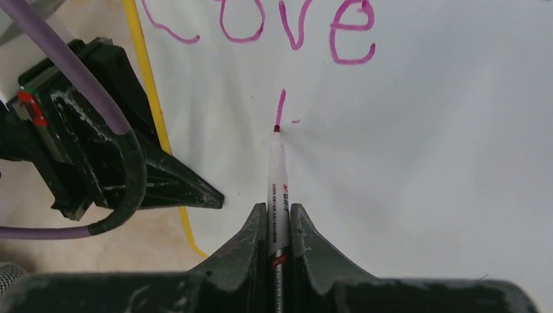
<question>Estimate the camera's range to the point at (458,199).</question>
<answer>20 cm</answer>
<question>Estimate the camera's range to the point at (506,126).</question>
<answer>16 cm</answer>
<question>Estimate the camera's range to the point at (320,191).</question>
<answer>22 cm</answer>
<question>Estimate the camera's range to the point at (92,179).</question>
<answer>21 cm</answer>
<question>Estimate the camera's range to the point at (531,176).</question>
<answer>18 cm</answer>
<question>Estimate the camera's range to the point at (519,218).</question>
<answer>20 cm</answer>
